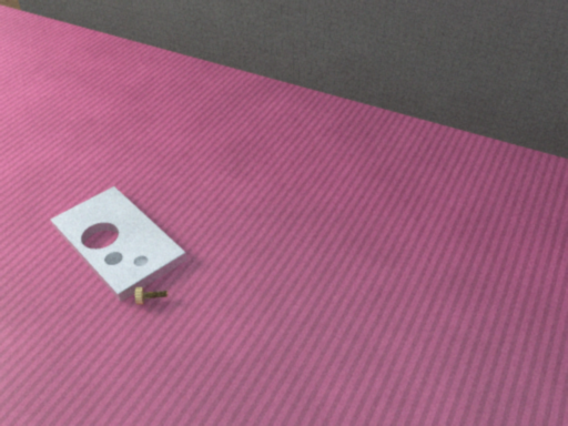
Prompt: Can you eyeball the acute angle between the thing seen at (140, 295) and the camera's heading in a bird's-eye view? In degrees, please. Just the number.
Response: 85

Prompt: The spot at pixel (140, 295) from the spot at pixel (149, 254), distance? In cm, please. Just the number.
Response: 5

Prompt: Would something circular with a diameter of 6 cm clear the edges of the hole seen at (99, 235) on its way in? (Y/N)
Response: N

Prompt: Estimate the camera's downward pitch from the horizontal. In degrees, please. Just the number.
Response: 44

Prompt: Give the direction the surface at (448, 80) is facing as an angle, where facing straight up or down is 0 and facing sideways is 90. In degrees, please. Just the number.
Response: 90

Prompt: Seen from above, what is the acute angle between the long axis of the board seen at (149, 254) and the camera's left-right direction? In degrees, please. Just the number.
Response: 47

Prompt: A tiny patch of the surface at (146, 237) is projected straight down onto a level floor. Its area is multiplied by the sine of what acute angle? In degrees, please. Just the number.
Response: 90

